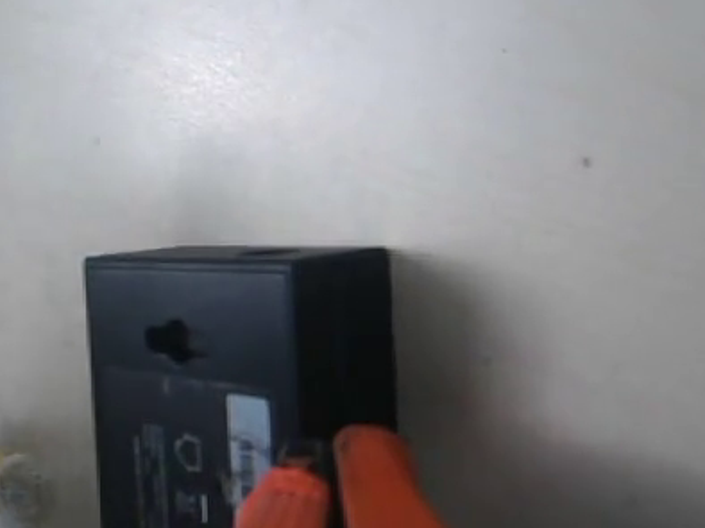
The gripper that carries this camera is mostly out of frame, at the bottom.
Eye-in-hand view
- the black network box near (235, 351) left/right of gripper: Left.
